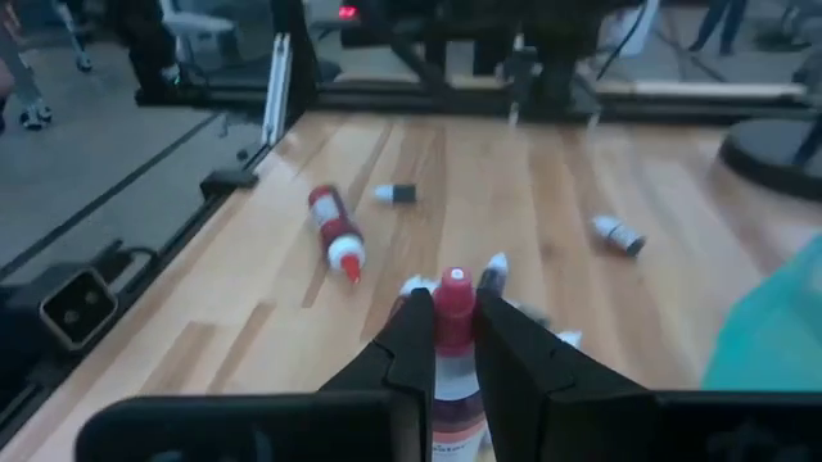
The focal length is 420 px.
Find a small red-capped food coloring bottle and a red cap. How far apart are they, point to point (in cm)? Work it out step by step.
Small red-capped food coloring bottle: pixel (341, 236), depth ≈ 33.7 cm
Red cap: pixel (455, 299), depth ≈ 10.0 cm
Gap across the image ≈ 6.9 cm
Depth gap = 33.7 − 10.0 = 23.7 cm
Distance = √(gap across the image² + depth gap²) = √(6.9² + 23.7²) = 24.7 cm
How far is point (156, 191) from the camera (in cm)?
202.2
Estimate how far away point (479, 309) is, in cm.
9.4
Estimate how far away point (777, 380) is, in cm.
20.4
